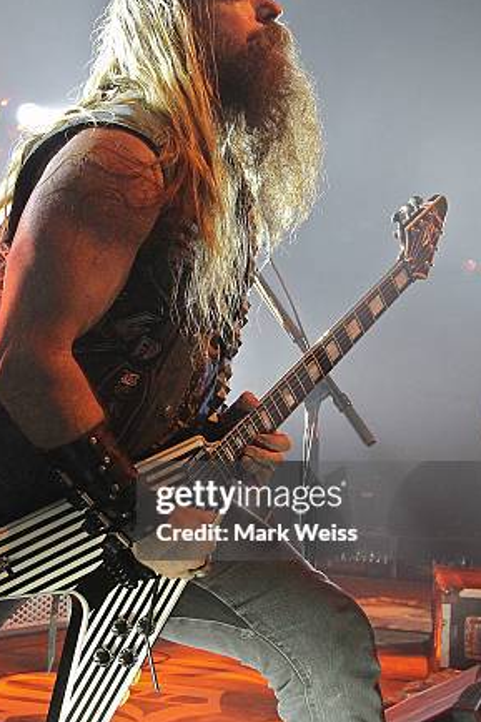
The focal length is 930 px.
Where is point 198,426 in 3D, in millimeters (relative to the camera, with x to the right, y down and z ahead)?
(-68, 106, 1516)

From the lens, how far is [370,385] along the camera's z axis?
8.23ft

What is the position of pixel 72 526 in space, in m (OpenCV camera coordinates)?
(-0.23, 0.22, 1.27)

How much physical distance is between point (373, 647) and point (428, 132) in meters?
1.59

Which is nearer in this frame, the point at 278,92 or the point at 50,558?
the point at 50,558

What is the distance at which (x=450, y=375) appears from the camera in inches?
102

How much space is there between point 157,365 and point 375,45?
58.3 inches

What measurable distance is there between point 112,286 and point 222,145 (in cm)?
47

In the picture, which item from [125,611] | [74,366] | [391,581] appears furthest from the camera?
[391,581]

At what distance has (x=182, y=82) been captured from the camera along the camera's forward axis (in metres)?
1.45

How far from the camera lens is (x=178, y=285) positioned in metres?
1.34

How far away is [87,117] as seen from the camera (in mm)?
1221

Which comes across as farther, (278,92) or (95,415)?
(278,92)

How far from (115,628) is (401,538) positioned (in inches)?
67.8

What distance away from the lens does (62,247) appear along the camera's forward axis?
1.15 metres

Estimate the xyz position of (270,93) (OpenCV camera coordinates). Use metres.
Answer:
(0.05, -0.47, 1.63)

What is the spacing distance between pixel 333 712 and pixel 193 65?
99 cm

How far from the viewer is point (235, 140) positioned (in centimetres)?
162

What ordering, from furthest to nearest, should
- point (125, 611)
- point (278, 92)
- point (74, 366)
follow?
point (278, 92) → point (125, 611) → point (74, 366)

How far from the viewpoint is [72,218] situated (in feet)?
3.81

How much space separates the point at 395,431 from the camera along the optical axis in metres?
2.50

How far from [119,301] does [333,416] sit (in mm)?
1164
